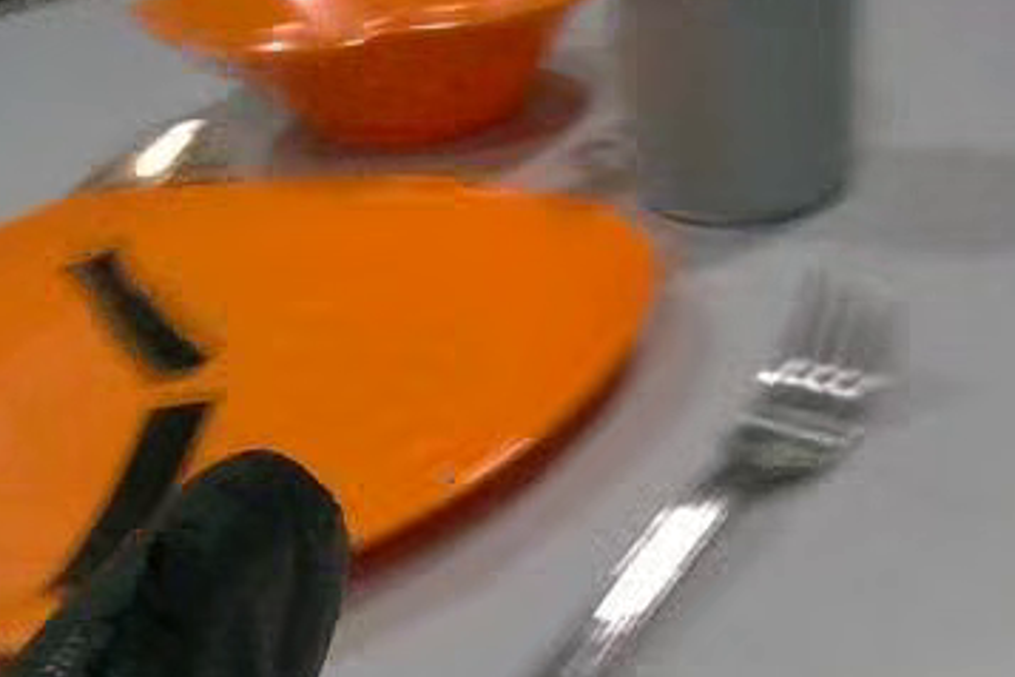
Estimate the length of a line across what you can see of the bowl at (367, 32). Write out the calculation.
Actual size ≈ 14.4 cm
Edges: (158, 36), (556, 29)
Apparent size = √((556 - 158)² + (36 - 29)²) = 398 px
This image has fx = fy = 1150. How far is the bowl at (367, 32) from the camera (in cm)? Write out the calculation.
Distance = focal length · actual size / apparent size = 1150 · 14.4 / 398 = 41.6 cm
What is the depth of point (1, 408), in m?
0.294
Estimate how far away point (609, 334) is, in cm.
29.1
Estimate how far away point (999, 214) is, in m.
0.345
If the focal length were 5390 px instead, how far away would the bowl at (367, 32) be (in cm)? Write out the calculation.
Distance = focal length · actual size / apparent size = 5390 · 14.4 / 398 = 195.0 cm
